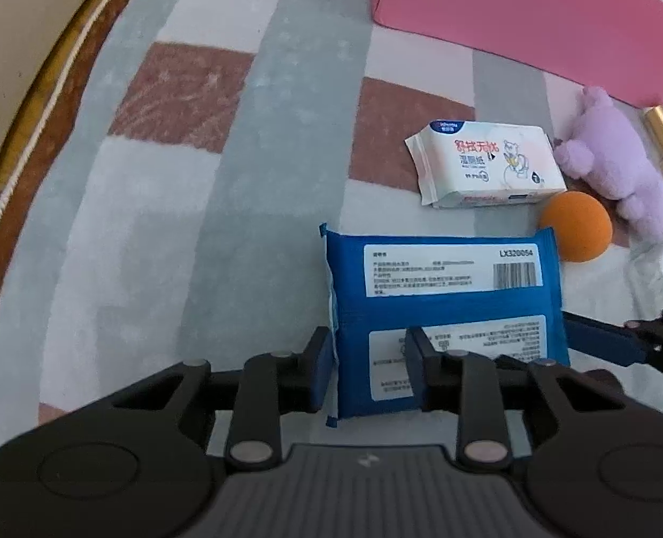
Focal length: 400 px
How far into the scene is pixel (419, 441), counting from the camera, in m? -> Roughly 0.166m.
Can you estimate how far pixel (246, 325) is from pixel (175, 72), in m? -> roughly 0.140m
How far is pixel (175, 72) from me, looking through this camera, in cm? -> Close to 18.7cm.
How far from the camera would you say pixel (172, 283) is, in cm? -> Looks like 16.5cm.
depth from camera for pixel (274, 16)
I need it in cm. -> 20.7cm, roughly.
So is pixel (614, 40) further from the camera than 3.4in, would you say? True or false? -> True
